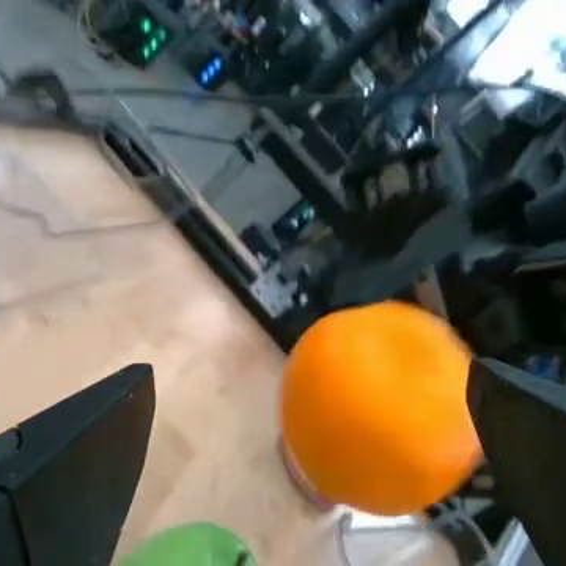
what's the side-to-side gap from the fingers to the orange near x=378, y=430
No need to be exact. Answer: Right: 3 cm
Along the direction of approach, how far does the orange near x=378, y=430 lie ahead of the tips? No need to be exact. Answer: Roughly 4 cm
